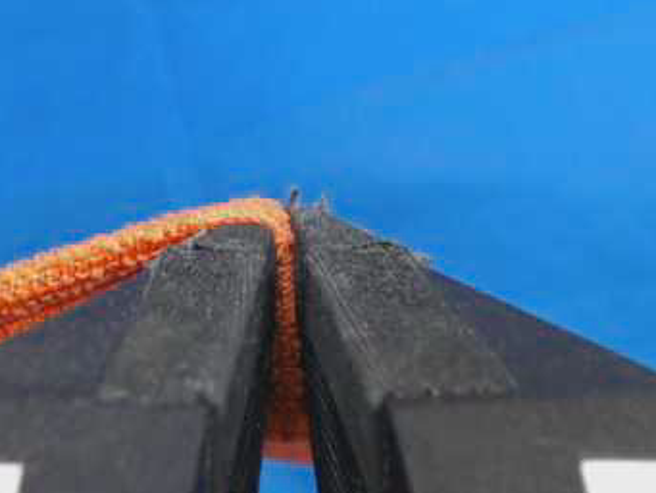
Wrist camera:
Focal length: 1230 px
What distance separates the surface at (397, 95) from the camera? -> Roughly 339 mm
Distance of the surface at (624, 326) from the lens? -> Roughly 305 mm
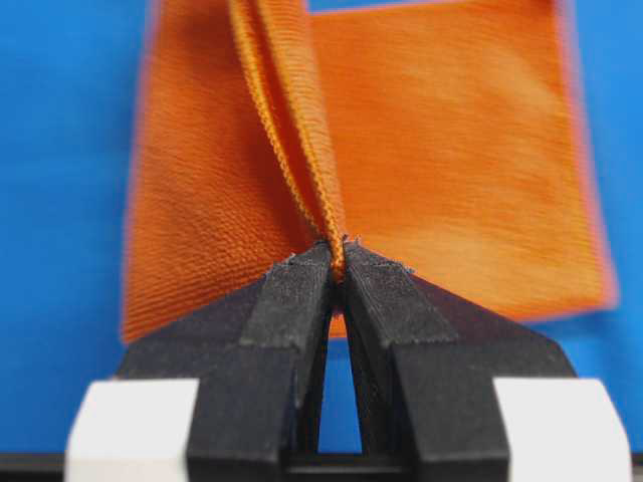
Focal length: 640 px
What distance separates the orange towel @ (442, 151) from the camera? -> Roughly 242 mm
Distance of the surface at (543, 280) from the lens? -> Roughly 223 mm
